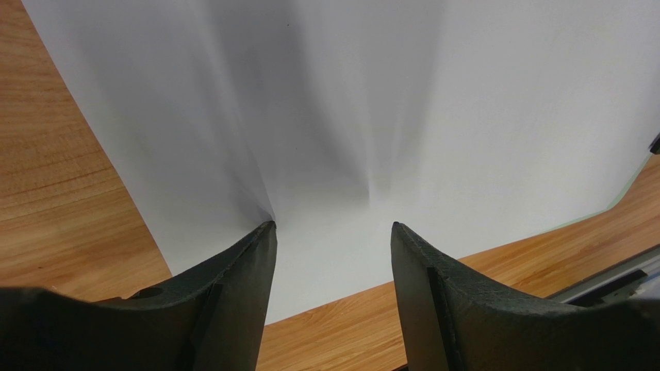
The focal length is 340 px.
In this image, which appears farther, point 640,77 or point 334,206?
point 640,77

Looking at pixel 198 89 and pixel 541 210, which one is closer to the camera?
pixel 198 89

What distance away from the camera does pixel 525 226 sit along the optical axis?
240 millimetres

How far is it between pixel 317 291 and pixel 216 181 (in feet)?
0.332

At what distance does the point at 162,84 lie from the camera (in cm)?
9.8

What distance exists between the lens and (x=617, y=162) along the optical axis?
0.751ft

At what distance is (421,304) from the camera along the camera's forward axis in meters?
0.099

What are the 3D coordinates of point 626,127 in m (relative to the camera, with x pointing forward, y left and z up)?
(0.204, -0.179, 0.038)

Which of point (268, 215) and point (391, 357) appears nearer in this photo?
point (268, 215)

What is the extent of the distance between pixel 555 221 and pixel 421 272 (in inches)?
8.31

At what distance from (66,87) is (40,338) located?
0.087 meters

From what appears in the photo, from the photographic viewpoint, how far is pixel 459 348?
71 mm

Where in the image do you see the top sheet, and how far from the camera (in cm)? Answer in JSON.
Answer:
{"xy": [388, 100], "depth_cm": 13.0}

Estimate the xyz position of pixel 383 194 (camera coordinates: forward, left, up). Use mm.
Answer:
(163, -24, -2)

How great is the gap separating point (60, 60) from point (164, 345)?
8.2 cm

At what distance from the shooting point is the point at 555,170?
0.207 metres

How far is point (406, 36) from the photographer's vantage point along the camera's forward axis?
115 mm

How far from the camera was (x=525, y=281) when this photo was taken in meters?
0.311
